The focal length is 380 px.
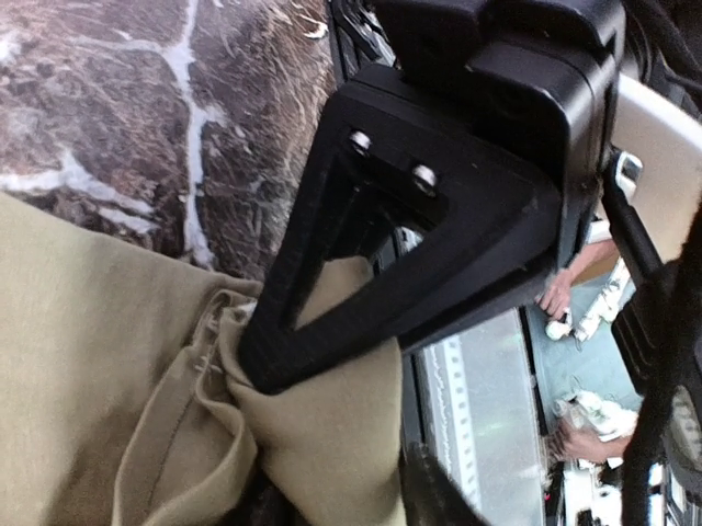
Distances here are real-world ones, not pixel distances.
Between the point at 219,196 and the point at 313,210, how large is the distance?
0.146 feet

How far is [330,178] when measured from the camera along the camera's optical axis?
8.9 cm

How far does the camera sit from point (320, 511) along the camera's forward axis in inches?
2.77

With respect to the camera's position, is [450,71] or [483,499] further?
[483,499]

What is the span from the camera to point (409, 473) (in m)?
0.077

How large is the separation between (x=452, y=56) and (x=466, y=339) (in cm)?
25.8

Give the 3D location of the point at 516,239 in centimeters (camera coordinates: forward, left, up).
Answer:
(6.7, -3.3, 0.5)

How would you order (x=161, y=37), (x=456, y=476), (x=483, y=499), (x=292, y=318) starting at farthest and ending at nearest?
(x=483, y=499)
(x=456, y=476)
(x=161, y=37)
(x=292, y=318)

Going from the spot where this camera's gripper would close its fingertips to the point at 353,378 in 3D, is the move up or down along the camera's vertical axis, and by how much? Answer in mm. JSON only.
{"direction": "up", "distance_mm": 29}

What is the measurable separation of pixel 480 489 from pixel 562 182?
0.841ft

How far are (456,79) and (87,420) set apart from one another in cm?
10.7

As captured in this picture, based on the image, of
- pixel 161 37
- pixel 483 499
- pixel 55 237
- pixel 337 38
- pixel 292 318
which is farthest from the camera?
pixel 337 38

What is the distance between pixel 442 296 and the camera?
0.071m

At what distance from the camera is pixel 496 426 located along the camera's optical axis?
30.4cm

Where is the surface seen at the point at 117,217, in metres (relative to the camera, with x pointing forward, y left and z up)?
(0.083, 0.057, 0.012)

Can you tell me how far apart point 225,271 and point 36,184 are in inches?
2.38

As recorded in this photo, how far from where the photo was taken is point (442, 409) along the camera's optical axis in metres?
0.207

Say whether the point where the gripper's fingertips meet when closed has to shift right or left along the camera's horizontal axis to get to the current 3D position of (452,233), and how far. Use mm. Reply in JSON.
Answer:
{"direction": "right", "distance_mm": 18}

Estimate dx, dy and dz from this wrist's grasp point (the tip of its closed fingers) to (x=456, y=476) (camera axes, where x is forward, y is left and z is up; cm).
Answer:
(10.9, -6.9, -7.7)

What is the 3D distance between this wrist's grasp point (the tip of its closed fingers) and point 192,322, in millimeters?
57

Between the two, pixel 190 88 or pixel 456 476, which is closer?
pixel 190 88

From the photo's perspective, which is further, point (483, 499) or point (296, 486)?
point (483, 499)

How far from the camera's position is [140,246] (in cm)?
8.7

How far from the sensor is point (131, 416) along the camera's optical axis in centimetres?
7.1

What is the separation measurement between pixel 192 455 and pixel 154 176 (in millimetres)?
75

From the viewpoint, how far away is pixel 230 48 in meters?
0.143

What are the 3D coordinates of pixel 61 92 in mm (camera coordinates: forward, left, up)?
(74, 75, 46)
